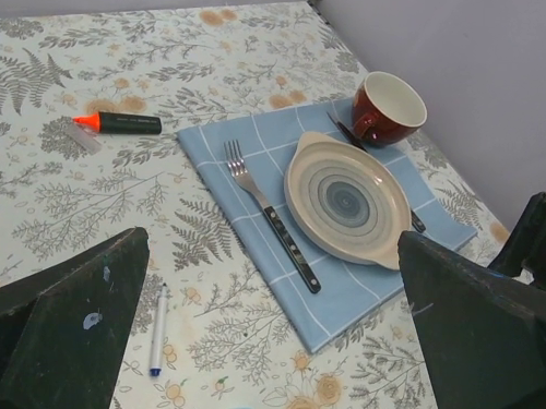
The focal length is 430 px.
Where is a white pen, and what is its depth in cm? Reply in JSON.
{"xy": [159, 320], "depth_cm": 40.2}
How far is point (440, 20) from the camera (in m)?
0.73
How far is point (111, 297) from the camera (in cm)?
11.8
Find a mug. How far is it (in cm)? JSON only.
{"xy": [395, 118], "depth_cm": 66.2}
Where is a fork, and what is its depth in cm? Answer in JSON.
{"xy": [235, 161], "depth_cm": 54.7}
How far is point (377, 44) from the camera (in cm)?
84.1
